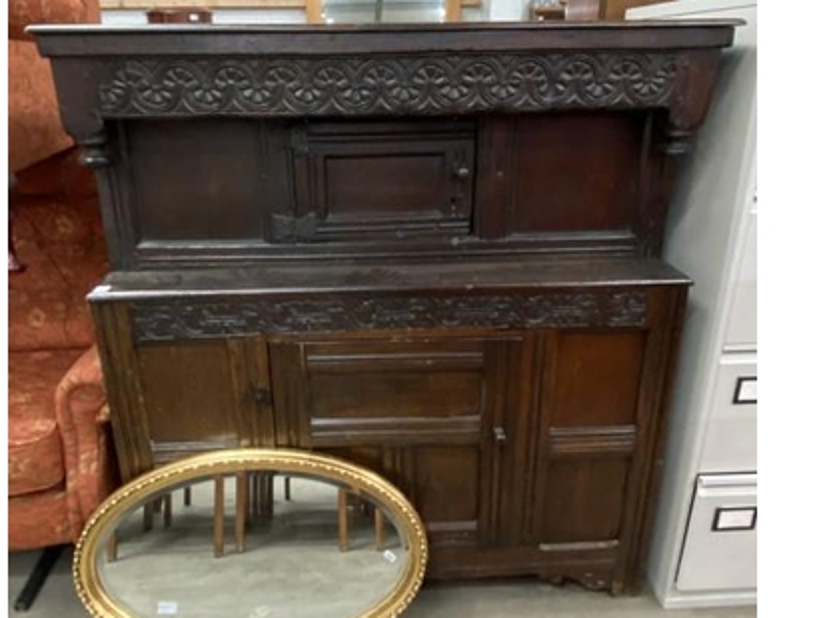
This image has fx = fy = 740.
Depth of the oak court cupboard at (400, 261) from the viewer?
1.59 metres
Depth to the carved frieze at (388, 85), please.
1.40 metres
At what distance from the camera does the oval mirror glass at (250, 557) appear?
1.73 metres
Tell me the distance between the camera and the point at (704, 391).
1.56 metres
Let me know whether the white filing cabinet at (712, 339) is farther from the camera than 2 metres.
no
How far is the point at (414, 457) from where the picture was taken?
1.64 metres
Between the white filing cabinet at (712, 339) and the oak court cupboard at (400, 261), how far is it?
0.66 metres
Which sits in front relative to the camera, the point at (136, 301) or the point at (536, 563)?
the point at (136, 301)
